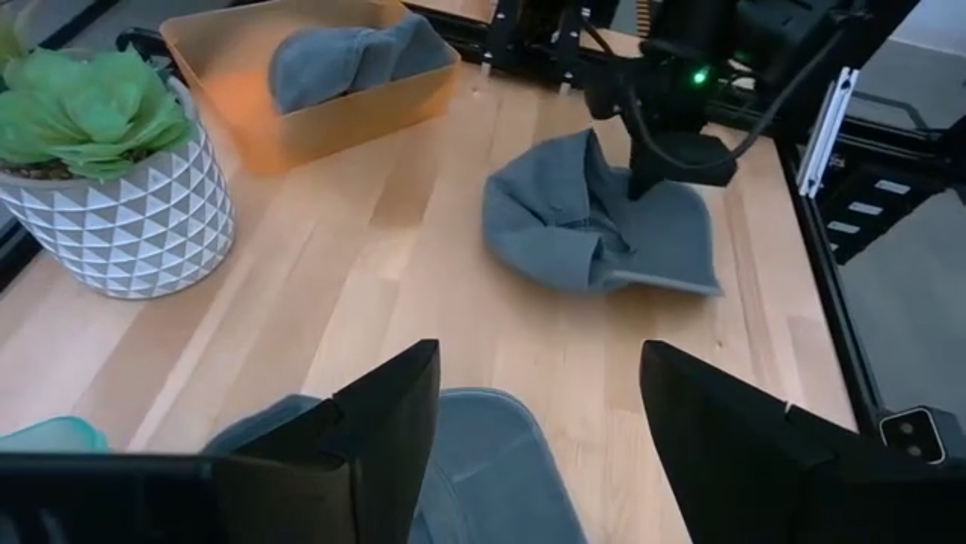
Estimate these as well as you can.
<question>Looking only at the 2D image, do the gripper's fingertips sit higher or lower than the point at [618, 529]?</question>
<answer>higher</answer>
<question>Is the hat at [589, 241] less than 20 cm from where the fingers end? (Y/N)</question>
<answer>N</answer>
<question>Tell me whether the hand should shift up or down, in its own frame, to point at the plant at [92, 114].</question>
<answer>up</answer>
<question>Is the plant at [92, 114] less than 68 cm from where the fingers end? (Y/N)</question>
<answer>Y</answer>
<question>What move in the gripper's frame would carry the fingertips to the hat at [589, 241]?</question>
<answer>7.4 cm right, 5.6 cm down, 29.9 cm forward</answer>
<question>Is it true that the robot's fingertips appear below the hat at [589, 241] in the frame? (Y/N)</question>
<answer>Y</answer>
